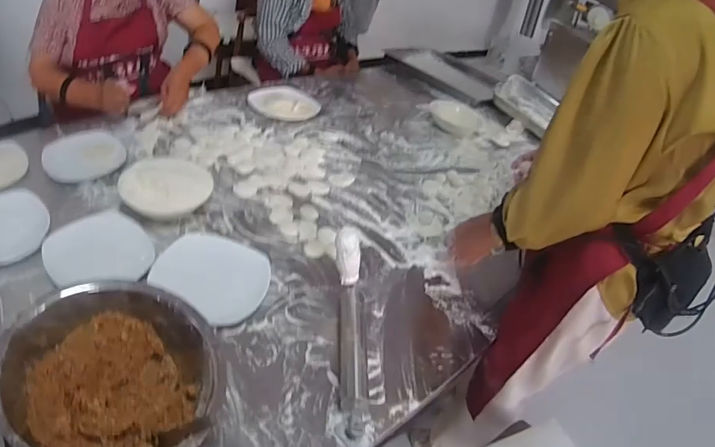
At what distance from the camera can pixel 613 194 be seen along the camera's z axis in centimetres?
53.6

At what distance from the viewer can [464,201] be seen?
1.080m

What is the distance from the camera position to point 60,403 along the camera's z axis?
412 mm

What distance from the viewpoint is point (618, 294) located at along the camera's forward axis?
615 mm

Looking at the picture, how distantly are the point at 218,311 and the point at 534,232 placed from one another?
0.456 meters

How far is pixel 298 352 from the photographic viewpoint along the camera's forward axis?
2.177 ft

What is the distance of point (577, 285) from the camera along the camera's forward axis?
639 millimetres

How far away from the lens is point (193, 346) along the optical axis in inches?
23.02

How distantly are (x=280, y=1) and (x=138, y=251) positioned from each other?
3.754ft

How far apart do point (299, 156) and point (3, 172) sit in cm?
64.5

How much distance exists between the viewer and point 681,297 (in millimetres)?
599

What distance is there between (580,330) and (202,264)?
1.950 ft

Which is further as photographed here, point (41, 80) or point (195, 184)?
point (41, 80)

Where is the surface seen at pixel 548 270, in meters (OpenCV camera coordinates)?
(0.282, 0.069, 0.669)

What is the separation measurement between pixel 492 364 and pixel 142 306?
0.572m

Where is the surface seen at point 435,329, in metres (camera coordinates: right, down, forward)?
(0.130, 0.173, 0.770)

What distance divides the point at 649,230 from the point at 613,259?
2.74 inches

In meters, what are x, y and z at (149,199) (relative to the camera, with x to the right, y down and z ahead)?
(-0.347, -0.041, 0.753)

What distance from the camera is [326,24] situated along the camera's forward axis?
1648 mm
